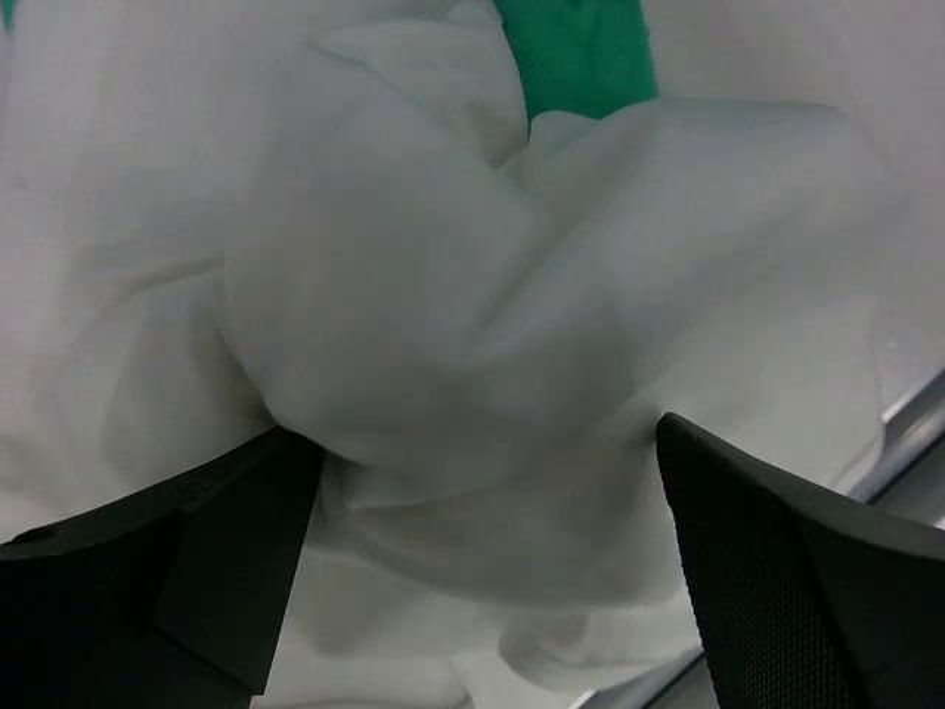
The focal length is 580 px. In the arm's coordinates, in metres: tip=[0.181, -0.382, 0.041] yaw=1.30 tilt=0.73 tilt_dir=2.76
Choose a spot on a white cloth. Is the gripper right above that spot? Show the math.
White cloth: at (293, 217)
Where the gripper would land: (483, 429)
Gap right in the picture ≈ -0.040 m
Gap up in the picture ≈ 0.051 m
Picture right, in the arm's axes = (cos(yaw), sin(yaw)) = (cos(1.30), sin(1.30)) = (0.267, 0.964)
Picture up, in the arm's axes = (-sin(yaw), cos(yaw)) = (-0.964, 0.267)
Move = gap right × picture right + gap up × picture up = -0.040 × (0.267, 0.964) + 0.051 × (-0.964, 0.267) = (-0.060, -0.025) m
New position = tip + move = (0.181, -0.382) + (-0.060, -0.025) = (0.121, -0.407) m
Length of the move = √((-0.060)² + (-0.025)²) = 0.065 m
Lined up (within 0.02 m)? 0.065 ≥ 0.02, so no
